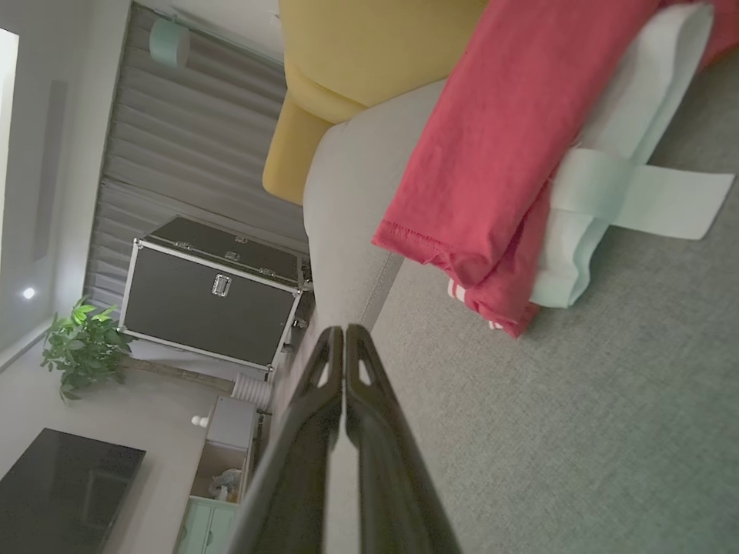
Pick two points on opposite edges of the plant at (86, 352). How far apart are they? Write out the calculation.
Physical size ≈ 61.5 cm
Opposite edges: (67, 317), (102, 382)
Size in pixels = √((102 - 67)² + (382 - 317)²) = 74 px
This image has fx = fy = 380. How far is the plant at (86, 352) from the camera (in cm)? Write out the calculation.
Distance from the camera = focal length × physical size / size in pixels = 380 × 61.5 / 74 = 315.8 cm
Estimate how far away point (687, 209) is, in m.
0.134
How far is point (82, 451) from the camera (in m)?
2.561
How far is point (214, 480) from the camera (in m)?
2.717
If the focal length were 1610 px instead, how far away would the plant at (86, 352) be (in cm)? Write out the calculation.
Distance from the camera = focal length × physical size / size in pixels = 1610 × 61.5 / 74 = 1338.0 cm
